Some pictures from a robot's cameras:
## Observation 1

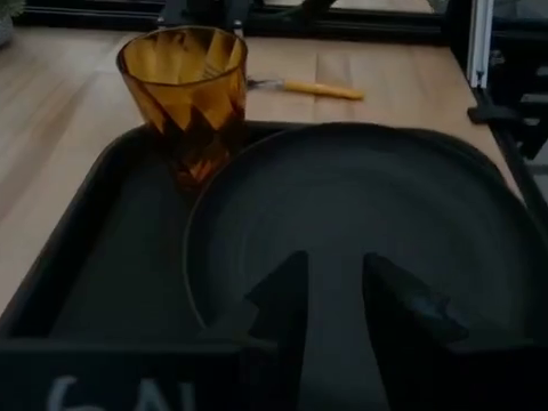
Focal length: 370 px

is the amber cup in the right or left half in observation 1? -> left
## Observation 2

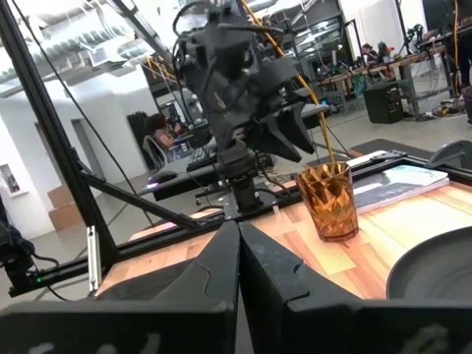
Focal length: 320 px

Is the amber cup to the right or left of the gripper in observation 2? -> right
